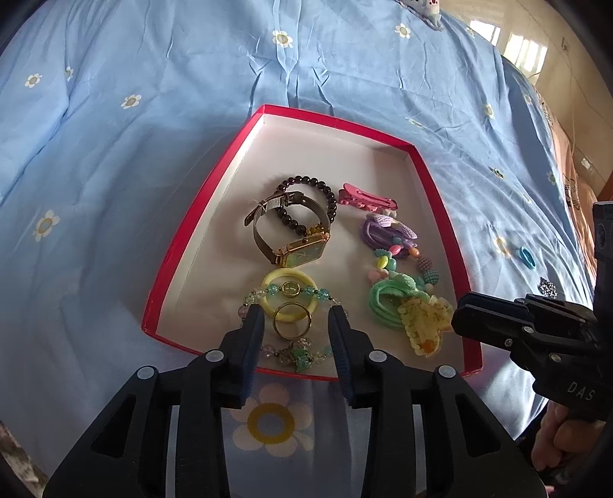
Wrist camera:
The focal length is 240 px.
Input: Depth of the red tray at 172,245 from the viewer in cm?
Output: 12.9 cm
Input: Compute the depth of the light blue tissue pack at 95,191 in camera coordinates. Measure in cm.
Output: not in frame
